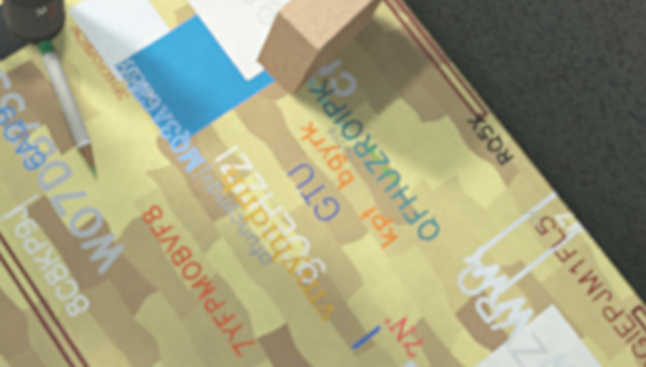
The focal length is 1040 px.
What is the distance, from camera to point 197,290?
734 millimetres

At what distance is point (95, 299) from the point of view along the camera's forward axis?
28.22 inches

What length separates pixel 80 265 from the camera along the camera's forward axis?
720 millimetres

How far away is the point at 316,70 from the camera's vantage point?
77.8 centimetres

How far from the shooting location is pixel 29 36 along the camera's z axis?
732 mm
